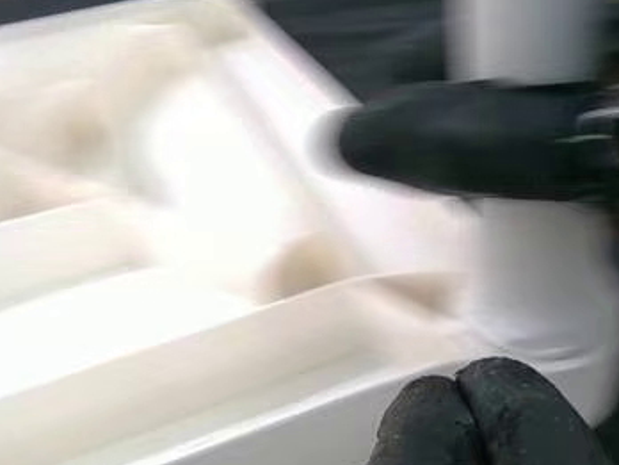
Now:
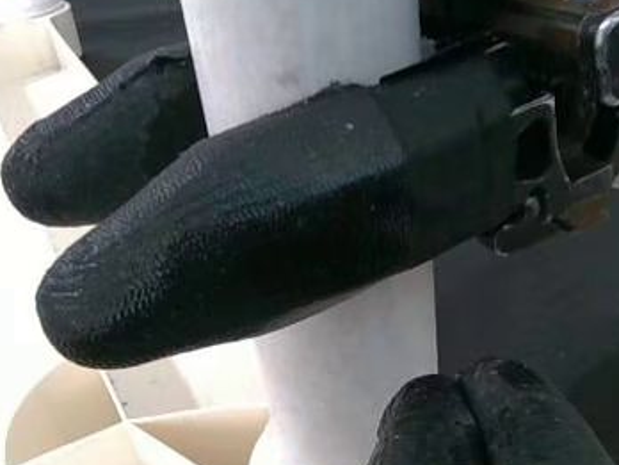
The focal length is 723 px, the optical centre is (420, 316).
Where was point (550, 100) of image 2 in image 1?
moved
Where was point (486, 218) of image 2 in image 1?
moved
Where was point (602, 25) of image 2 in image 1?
moved
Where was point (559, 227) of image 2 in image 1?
moved
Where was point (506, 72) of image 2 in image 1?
moved
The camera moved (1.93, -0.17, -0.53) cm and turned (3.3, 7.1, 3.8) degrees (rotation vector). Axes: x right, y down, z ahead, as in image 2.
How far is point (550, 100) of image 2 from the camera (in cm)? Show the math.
Match in image 1: it moved, so can't triangulate
Depth ≈ 10.1 cm
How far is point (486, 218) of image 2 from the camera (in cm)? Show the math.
Match in image 1: it moved, so can't triangulate
Depth ≈ 10.3 cm
